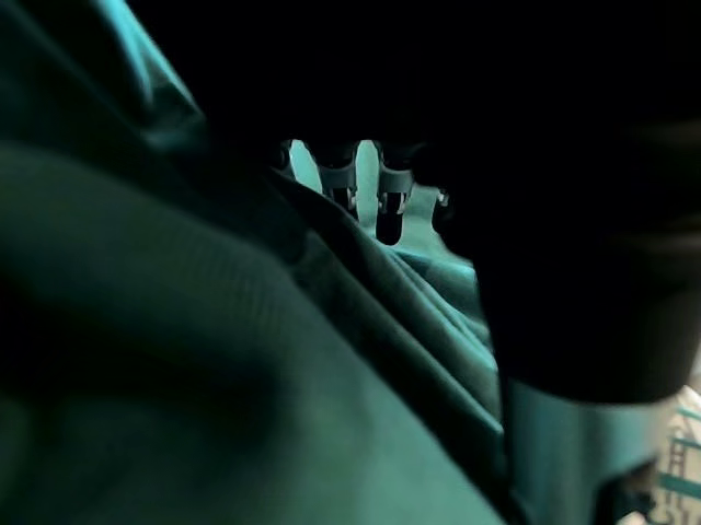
The point at column 67, row 284 has a depth from the camera of 2.5 inches.
The distance from the camera to the point at column 171, row 477 comes out to 2.4 inches.
The point at column 300, row 338 lies at roughly 3.1 inches from the camera.
In camera coordinates, the point at column 141, row 394 has a depth of 2.5 inches.
